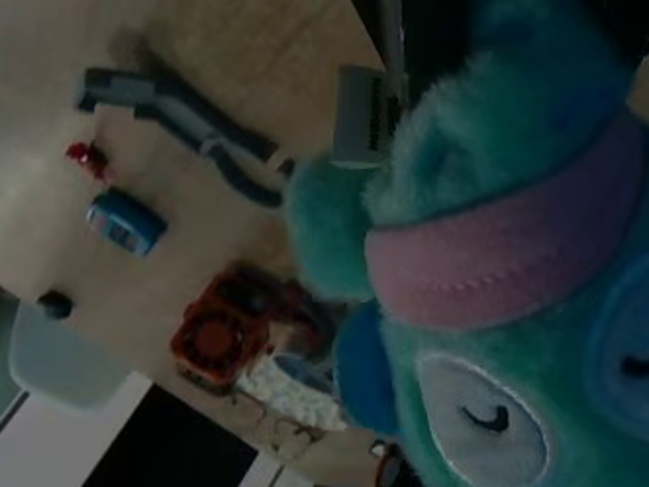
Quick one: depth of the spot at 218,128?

Approx. 46.2cm.

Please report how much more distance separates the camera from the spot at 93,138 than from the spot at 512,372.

Approx. 51.5cm.

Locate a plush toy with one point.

595,326

